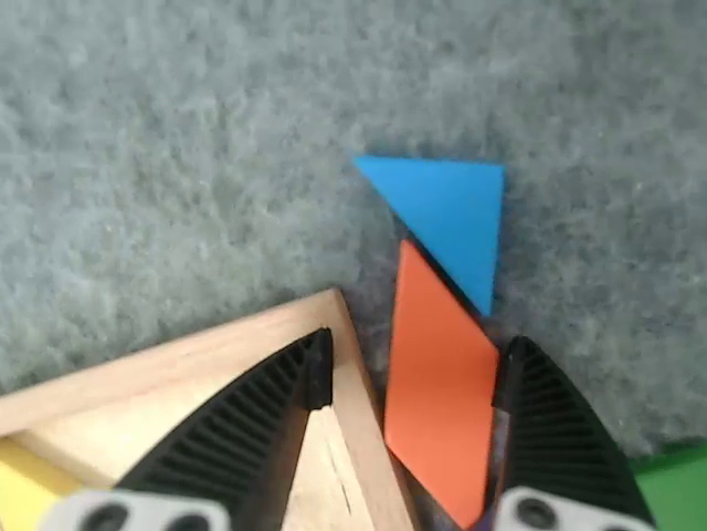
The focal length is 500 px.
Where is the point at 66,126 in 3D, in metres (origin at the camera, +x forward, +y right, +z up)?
(0.134, -0.075, 0.035)

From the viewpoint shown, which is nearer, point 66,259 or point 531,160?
point 531,160

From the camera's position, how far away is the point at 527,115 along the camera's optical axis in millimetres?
110

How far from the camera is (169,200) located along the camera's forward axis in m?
0.13

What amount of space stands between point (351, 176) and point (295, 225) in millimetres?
19

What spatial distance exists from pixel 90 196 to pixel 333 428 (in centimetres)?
9.0

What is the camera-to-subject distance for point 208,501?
7.5 centimetres

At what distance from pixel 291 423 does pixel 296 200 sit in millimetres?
52

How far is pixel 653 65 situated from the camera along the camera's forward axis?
0.340 ft

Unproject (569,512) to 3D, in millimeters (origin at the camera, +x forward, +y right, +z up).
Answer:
(73, 32, -36)

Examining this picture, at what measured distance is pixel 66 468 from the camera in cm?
14.8

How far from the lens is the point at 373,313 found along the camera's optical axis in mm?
124

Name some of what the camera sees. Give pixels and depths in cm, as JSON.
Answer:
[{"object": "blue triangle", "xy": [442, 214], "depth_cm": 11.3}, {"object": "orange parallelogram", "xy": [441, 387], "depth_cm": 12.3}]

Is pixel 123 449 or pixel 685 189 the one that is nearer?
pixel 685 189

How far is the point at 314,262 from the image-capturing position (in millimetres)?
125

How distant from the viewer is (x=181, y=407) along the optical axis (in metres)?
0.14

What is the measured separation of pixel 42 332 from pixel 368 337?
0.10 meters
